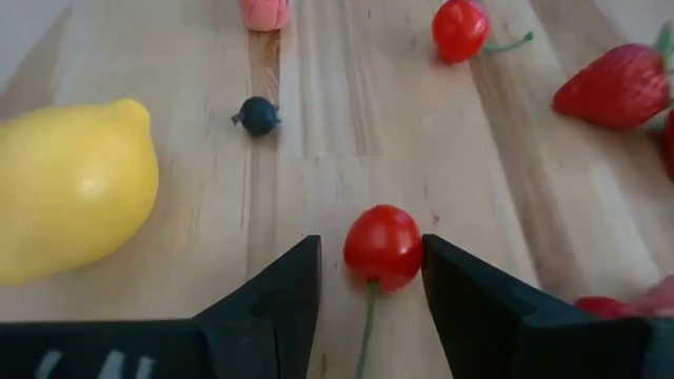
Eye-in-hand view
**For my lab report, what is the width of the dark berry? Tell me briefly.**
The dark berry has a width of 1.4 cm.

**If I'm looking through this camera, how far away is the strawberry? Tell me briefly.**
Measured from the camera, the strawberry is 12.7 cm away.

**What distance separates the yellow lemon from the camera? Tell me briefly.**
The distance from the camera to the yellow lemon is 8.9 cm.

**From this vantage point, how far off is the green stem? Tell me briefly.**
From the viewpoint of this photo, the green stem is 10.5 cm away.

